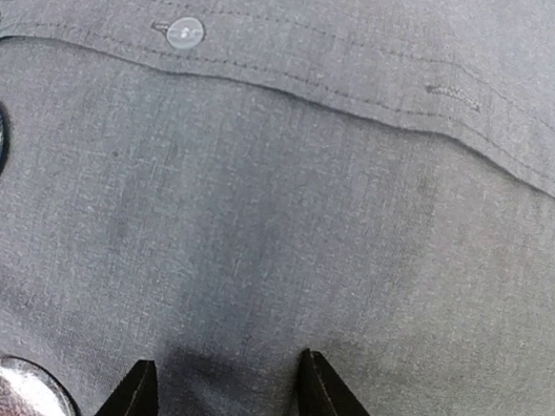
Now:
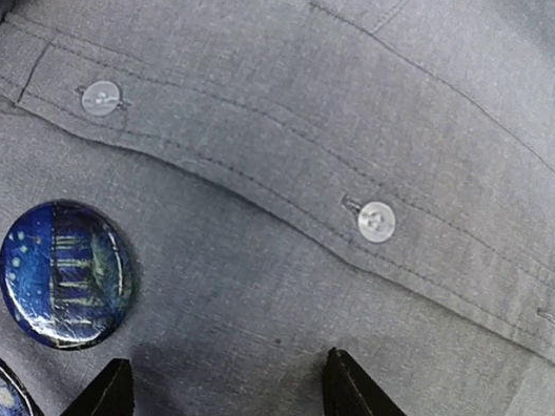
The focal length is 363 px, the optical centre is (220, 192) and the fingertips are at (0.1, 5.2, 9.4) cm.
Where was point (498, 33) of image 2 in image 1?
out of view
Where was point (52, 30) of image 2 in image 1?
out of view
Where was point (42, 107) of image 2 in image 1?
out of view
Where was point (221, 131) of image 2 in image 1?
[53, 6]
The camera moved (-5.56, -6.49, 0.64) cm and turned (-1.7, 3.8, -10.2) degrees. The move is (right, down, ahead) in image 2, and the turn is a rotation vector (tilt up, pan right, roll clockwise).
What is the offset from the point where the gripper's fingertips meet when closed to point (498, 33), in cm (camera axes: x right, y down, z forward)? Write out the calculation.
Same point in image 1: out of view, so can't triangulate
Estimated depth ~ 10.3 cm
Right of the camera ~ 10.9 cm
Down from the camera ~ -6.2 cm
From the fingertips = (right, down, depth) - fingertips = (10.9, -6.2, 10.3) - (0.1, 5.2, 9.4) = (10.8, -11.4, 0.9) cm
Would closing now pinch that exact spot? no
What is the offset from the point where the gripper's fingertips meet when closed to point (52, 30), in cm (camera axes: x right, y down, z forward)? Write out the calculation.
Same point in image 1: out of view, so can't triangulate
Estimated depth ~ 10.8 cm
Right of the camera ~ -5.8 cm
Down from the camera ~ -5.6 cm
From the fingertips = (right, down, depth) - fingertips = (-5.8, -5.6, 10.8) - (0.1, 5.2, 9.4) = (-5.9, -10.8, 1.4) cm
Would closing now pinch that exact spot? no
